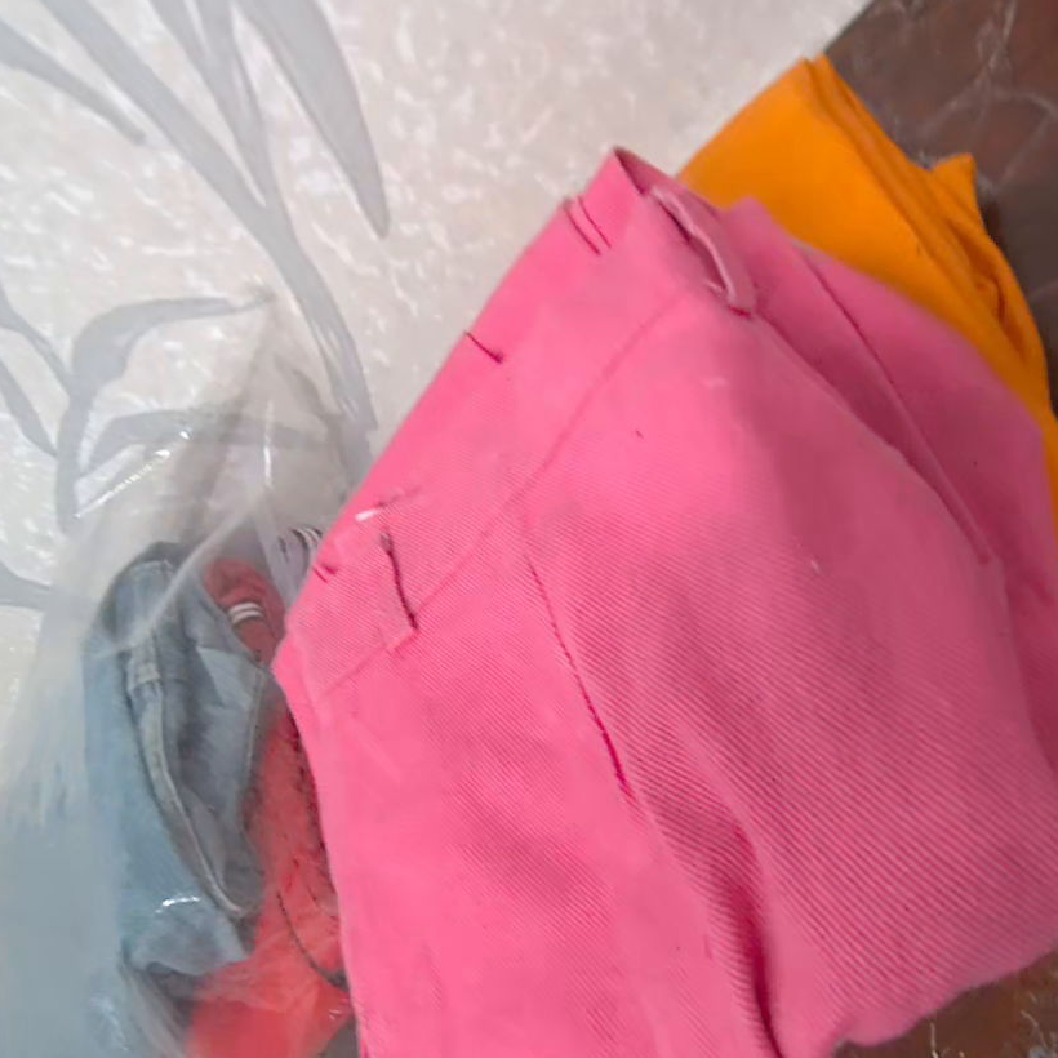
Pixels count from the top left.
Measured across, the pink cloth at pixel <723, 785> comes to 236 millimeters.
